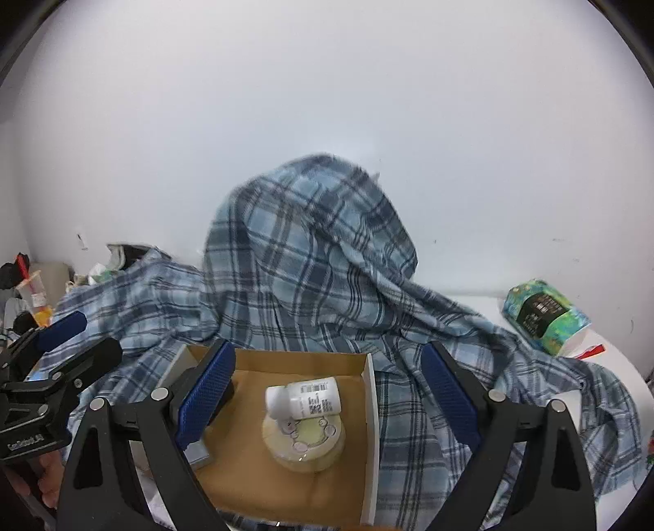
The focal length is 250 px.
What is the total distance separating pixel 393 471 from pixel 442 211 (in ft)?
1.125

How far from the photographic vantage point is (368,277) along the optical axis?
0.863ft

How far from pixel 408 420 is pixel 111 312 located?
0.473 meters

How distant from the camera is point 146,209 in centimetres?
45.6

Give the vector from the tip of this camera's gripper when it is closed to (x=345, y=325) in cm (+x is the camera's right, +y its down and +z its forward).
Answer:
(2.2, 2.5, 15.8)

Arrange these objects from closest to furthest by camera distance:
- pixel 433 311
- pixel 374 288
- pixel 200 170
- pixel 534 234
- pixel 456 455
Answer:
1. pixel 456 455
2. pixel 433 311
3. pixel 374 288
4. pixel 534 234
5. pixel 200 170

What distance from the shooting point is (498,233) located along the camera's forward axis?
1.094ft

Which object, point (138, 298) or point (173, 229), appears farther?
point (173, 229)

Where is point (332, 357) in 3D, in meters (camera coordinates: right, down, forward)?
(0.008, 0.092, 0.263)

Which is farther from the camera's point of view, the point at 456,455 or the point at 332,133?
the point at 332,133

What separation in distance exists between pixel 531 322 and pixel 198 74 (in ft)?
2.173

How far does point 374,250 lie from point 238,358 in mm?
203

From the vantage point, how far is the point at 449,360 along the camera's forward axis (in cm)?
8.7

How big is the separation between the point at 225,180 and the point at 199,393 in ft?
1.304

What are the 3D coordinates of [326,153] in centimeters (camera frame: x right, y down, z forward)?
(0.1, -17.4, 33.9)

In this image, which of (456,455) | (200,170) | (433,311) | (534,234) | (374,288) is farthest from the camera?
(200,170)

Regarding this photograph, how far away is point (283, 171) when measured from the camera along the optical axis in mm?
253

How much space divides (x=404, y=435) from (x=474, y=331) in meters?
0.134

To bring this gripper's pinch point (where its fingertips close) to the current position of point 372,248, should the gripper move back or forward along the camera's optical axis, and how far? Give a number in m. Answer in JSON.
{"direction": "forward", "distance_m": 0.124}

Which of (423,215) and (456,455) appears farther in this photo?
(423,215)

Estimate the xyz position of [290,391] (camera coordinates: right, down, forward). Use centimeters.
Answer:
(-2.8, 9.3, 18.0)

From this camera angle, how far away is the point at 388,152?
31.9 cm

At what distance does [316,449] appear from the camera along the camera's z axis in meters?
0.162

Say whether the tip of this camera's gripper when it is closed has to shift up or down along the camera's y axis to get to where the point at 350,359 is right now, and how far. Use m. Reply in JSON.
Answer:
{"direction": "down", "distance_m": 0.057}

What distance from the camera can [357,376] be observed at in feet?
0.893

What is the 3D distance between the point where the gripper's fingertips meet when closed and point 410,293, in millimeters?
145

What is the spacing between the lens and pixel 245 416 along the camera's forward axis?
234mm
